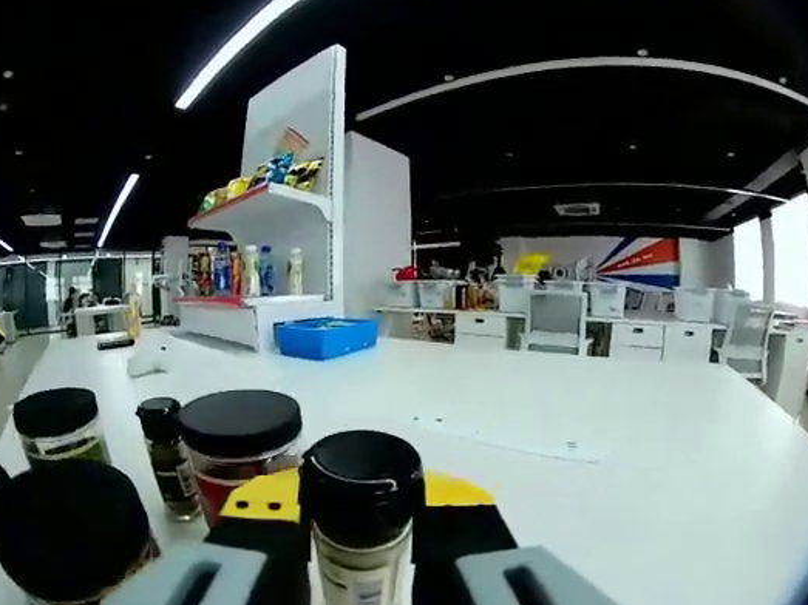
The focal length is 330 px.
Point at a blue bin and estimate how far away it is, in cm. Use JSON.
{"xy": [328, 337], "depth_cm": 88.0}
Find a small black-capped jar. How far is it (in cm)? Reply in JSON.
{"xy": [362, 547], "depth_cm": 8.6}
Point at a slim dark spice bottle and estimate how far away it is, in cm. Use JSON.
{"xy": [169, 454], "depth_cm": 21.5}
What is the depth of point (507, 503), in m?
0.248
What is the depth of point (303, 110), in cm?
125.3
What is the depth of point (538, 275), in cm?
212.3
